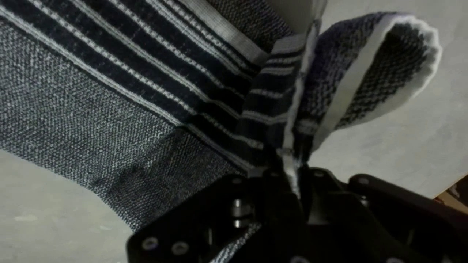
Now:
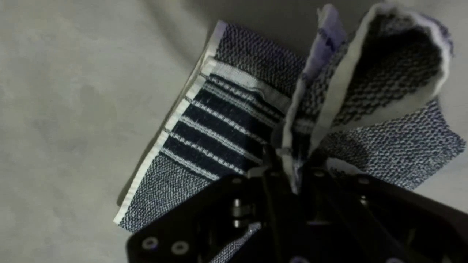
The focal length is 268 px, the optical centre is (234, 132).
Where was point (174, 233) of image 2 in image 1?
on the gripper
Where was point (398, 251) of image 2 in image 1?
on the gripper
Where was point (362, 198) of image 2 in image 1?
on the gripper
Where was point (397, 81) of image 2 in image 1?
moved
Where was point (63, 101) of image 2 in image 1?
out of view
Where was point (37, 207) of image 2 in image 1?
out of view
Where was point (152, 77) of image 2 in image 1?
out of view
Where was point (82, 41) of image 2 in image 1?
out of view
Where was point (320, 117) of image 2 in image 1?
moved
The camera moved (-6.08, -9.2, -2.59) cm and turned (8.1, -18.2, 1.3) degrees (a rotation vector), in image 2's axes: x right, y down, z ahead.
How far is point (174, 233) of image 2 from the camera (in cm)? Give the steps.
Same point in image 1: it moves with the camera, so can't triangulate
Depth by eye ≈ 8.9 cm
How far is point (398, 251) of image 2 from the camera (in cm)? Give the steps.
Same point in image 1: it moves with the camera, so can't triangulate
Depth by eye ≈ 7.2 cm
